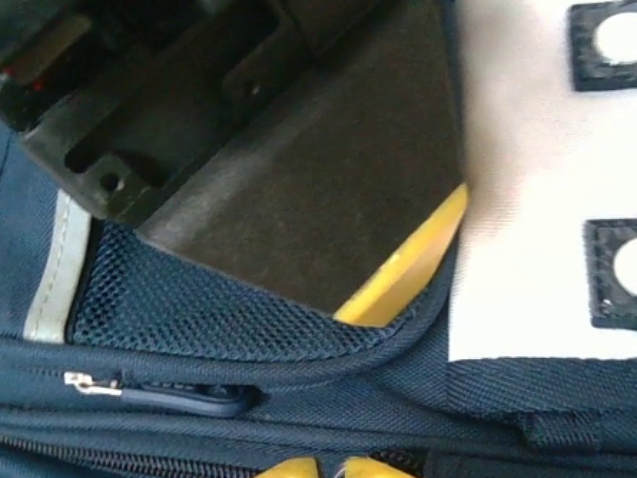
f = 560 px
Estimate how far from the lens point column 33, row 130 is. 0.076 m
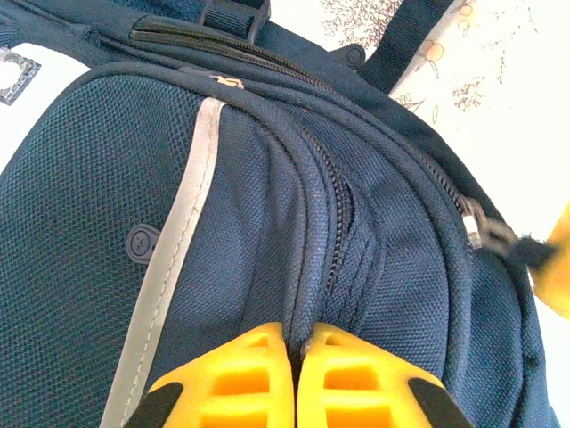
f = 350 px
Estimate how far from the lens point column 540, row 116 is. 0.182 m
